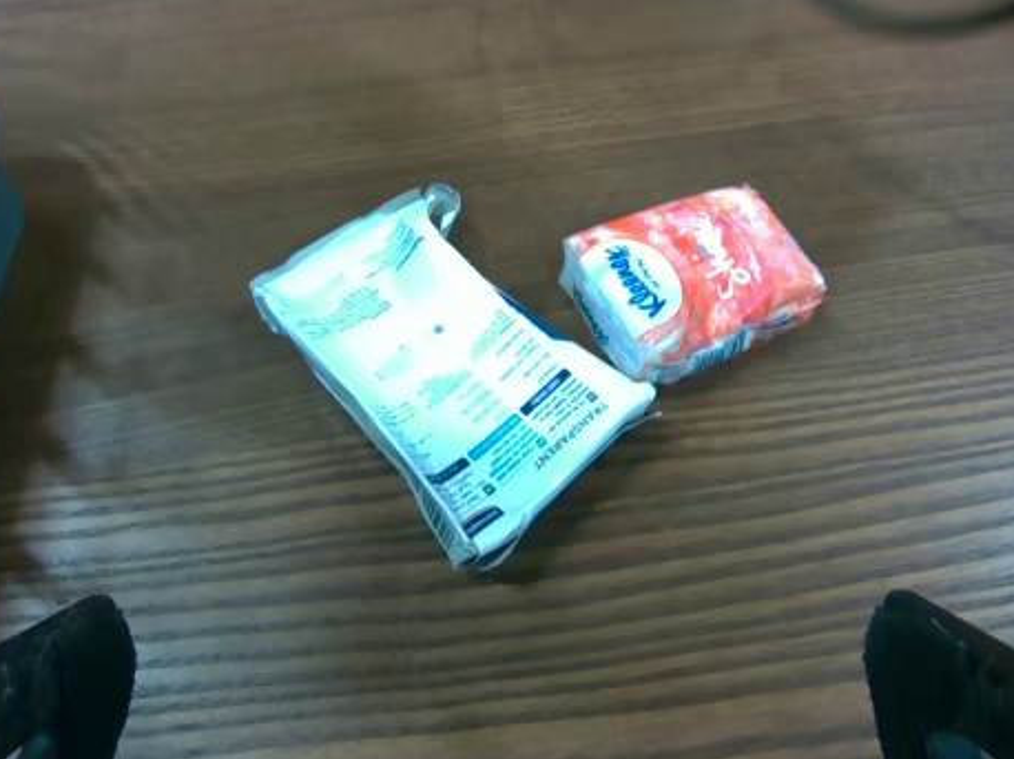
Prompt: One statement says the orange-and-white packet at (691,279) is right of the image centre; another says it is left. Which should be accepted, the second or the first?
Response: The first

Prompt: From the camera's view, the space between the white pouch at (490,408) and the orange-and-white packet at (691,279) lies on which side of the white pouch at (490,408), right or left?
Response: Right

